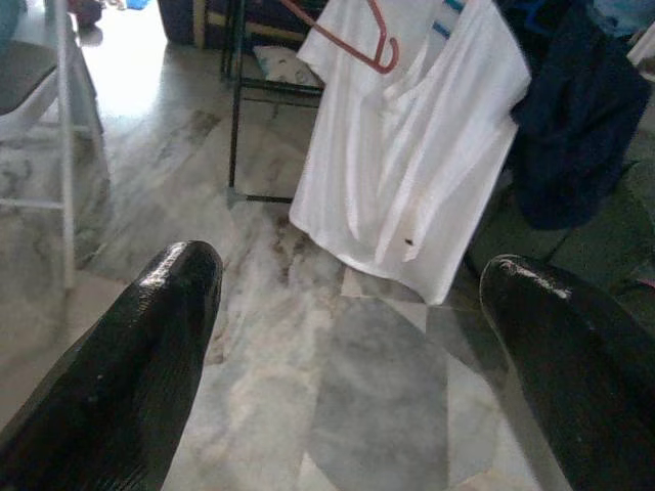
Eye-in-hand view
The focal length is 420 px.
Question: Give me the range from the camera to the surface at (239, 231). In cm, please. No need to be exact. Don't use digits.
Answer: One hundred twenty-one centimetres

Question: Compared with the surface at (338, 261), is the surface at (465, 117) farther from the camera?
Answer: No

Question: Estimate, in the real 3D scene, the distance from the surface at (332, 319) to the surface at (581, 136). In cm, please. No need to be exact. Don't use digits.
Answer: Sixty-seven centimetres

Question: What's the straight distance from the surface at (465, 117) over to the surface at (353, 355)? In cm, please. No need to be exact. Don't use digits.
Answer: Fifty-nine centimetres

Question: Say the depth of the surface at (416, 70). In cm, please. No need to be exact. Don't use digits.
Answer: Seventy-four centimetres

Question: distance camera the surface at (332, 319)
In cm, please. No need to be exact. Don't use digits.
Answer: One hundred seven centimetres

